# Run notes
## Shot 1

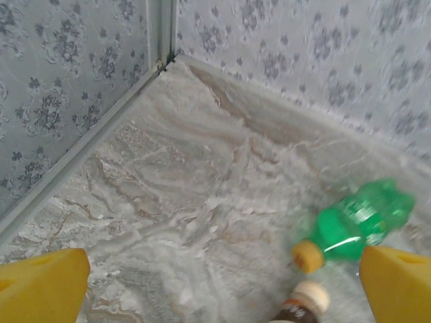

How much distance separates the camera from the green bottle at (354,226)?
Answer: about 10.7 in
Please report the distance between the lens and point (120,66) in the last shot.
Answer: about 16.6 in
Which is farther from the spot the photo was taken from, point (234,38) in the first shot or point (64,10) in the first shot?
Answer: point (234,38) in the first shot
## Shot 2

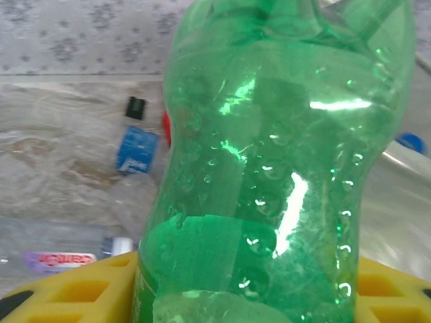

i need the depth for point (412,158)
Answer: about 5.6 in
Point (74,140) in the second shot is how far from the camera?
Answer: about 15.8 in
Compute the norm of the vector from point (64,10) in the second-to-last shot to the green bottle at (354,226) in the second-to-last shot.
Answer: about 14.8 in
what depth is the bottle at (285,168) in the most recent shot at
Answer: about 2.3 in
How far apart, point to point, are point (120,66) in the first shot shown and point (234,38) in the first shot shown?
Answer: about 7.3 in
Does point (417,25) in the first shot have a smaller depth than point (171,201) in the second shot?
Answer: no
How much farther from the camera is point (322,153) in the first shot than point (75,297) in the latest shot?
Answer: 13.0 in
